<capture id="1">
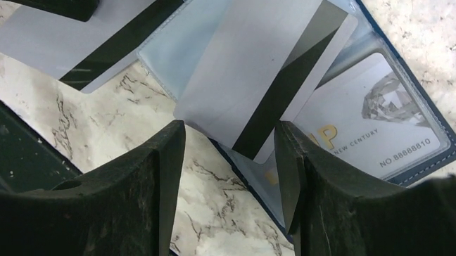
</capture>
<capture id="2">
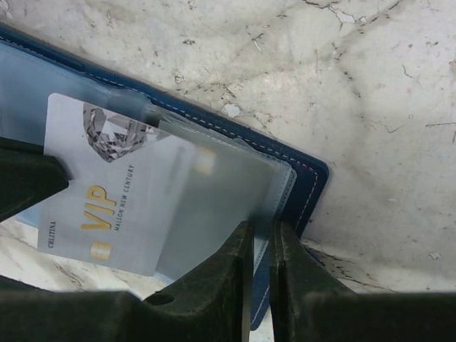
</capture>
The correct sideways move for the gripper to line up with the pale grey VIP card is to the left.
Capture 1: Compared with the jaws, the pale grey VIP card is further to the left in the image.
